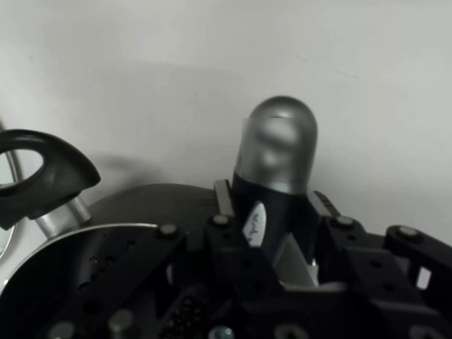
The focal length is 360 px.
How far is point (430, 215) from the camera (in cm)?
29.0
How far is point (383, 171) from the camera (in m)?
0.29
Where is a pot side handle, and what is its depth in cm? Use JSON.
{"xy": [33, 179], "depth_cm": 22.3}
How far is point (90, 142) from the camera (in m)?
0.33
